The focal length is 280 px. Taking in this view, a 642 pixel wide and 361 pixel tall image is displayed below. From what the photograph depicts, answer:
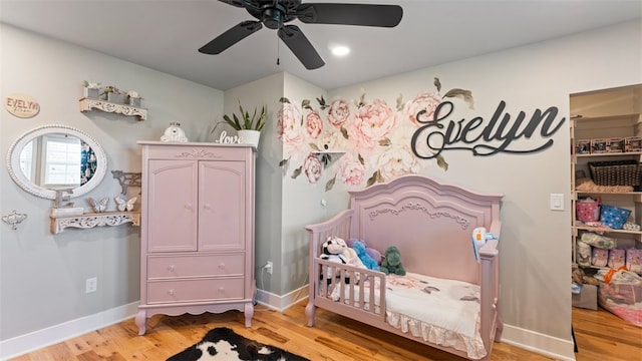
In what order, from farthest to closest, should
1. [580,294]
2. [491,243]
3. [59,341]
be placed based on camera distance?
[580,294], [59,341], [491,243]

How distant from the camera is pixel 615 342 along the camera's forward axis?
2.11 metres

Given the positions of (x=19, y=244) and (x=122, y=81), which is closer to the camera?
(x=19, y=244)

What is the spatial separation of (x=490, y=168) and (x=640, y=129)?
184cm

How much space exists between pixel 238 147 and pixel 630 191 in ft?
12.1

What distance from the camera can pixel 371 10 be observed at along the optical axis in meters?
1.23

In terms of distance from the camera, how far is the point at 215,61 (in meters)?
2.47

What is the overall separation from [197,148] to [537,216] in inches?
107

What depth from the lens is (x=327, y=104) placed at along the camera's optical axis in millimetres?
3195

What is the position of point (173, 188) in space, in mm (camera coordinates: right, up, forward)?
(-1215, -62, 2268)

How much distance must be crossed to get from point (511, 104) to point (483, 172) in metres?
0.57

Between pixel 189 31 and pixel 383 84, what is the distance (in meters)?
1.78

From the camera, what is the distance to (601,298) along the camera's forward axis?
8.86ft

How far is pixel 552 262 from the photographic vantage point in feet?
6.61

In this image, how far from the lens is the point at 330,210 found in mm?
3166

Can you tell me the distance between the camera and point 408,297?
1966mm

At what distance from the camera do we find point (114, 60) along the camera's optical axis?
7.88 ft

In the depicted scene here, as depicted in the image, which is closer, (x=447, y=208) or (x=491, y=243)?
(x=491, y=243)

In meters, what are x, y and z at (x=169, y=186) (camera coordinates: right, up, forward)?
(-1.24, -0.05, 2.26)

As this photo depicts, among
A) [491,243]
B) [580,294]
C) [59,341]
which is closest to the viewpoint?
[491,243]

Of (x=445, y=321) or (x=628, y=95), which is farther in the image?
(x=628, y=95)

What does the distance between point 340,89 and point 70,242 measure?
2.82m

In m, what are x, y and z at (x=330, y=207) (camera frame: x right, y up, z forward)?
(0.11, -0.30, 3.16)
